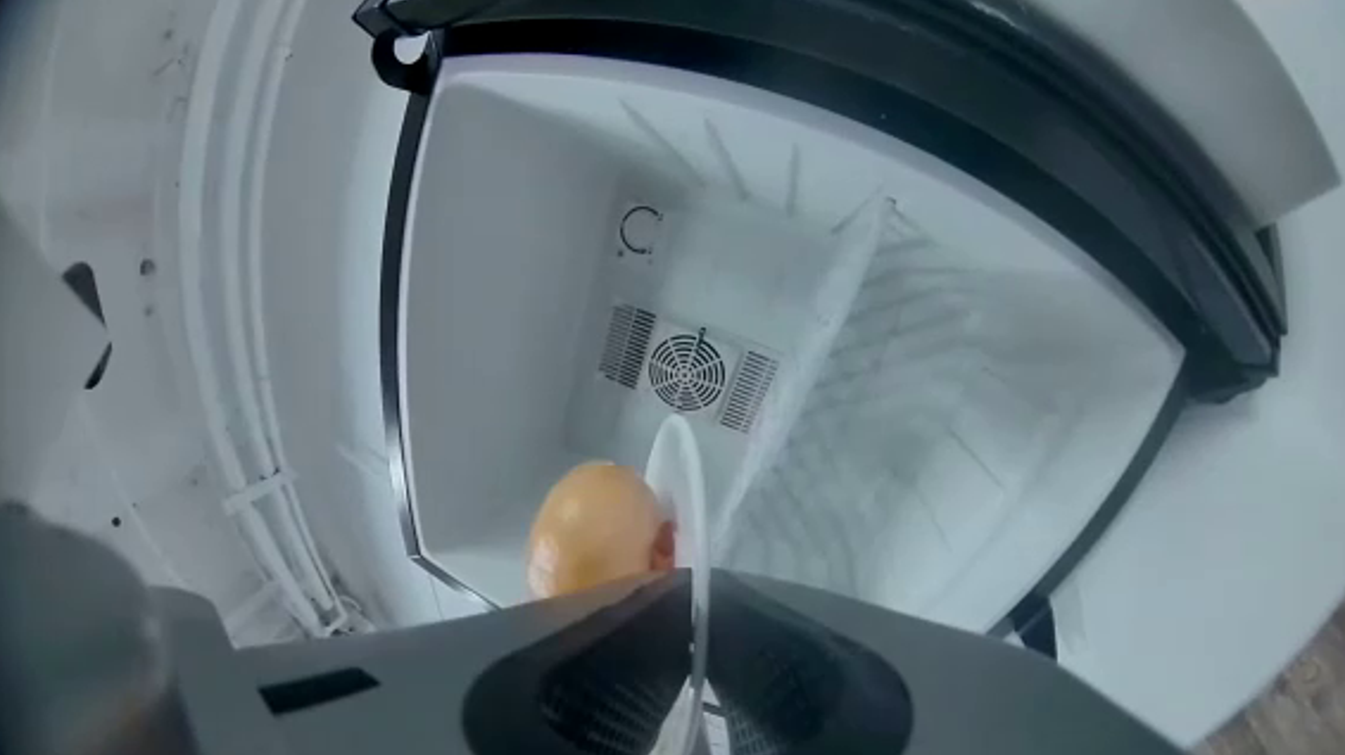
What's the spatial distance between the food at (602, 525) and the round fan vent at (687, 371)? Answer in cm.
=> about 24.3 cm
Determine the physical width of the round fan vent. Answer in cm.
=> about 8.0 cm
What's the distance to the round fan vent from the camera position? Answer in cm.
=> about 36.8 cm
